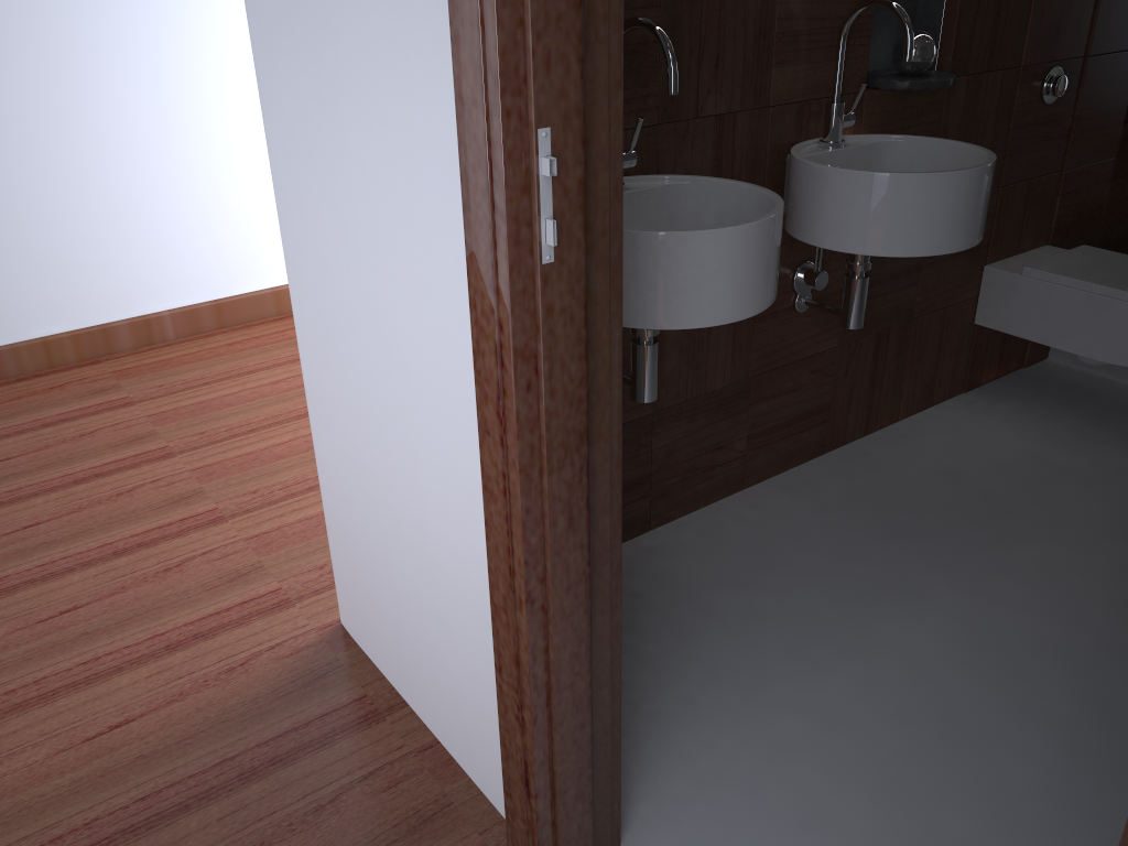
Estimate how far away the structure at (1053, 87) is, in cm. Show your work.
Endpoints: (1055, 66), (1054, 101)
Actual size ≈ 9.6 cm
Size in the image = √((1055 − 1054)² + (101 − 66)²) = 35 px
Focal length ≈ 980 px
Depth = focal length × actual size / size in the image = 980 × 9.6 / 35 = 268.8 cm
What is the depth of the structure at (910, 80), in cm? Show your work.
Endpoints: (866, 79), (954, 80)
Actual size ≈ 20.9 cm
Size in the image = √((954 − 866)² + (80 − 79)²) = 88 px
Depth = focal length × actual size / size in the image = 980 × 20.9 / 88 = 232.8 cm
